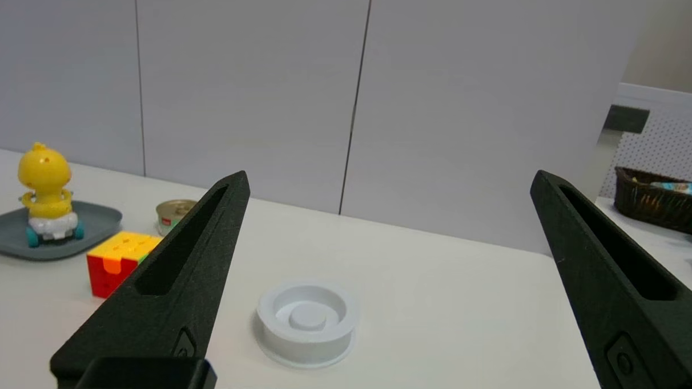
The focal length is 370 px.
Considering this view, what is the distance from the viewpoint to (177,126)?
71.5cm

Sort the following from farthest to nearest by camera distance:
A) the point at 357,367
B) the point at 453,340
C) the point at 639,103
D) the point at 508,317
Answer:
the point at 639,103
the point at 508,317
the point at 453,340
the point at 357,367

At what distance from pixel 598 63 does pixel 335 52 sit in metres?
0.41

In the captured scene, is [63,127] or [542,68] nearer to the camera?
[542,68]

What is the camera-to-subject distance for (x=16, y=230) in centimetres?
49.3

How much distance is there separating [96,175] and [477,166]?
2.337 feet

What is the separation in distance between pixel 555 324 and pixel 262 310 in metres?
0.37

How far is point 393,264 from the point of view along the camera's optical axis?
0.56m

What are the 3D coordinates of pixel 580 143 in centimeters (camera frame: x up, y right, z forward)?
(8.4, 38.6, 59.4)

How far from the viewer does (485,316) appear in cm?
46.6

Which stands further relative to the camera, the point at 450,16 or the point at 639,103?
the point at 639,103

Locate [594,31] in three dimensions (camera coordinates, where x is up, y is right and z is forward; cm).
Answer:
(24.5, 37.1, 54.0)

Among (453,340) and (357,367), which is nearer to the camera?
(357,367)

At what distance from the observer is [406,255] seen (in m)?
0.60

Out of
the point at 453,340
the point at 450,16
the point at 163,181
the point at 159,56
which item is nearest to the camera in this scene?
the point at 453,340

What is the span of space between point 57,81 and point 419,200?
0.73 m

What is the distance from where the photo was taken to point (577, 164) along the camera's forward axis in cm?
60.6

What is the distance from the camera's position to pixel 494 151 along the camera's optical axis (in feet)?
2.04

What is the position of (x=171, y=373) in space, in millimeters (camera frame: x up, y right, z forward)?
(-27, -27, 57)

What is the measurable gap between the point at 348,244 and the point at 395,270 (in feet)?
0.31

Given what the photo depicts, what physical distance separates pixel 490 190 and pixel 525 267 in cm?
14.3

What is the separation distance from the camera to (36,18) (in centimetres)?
69.6

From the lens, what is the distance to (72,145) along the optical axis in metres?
0.77
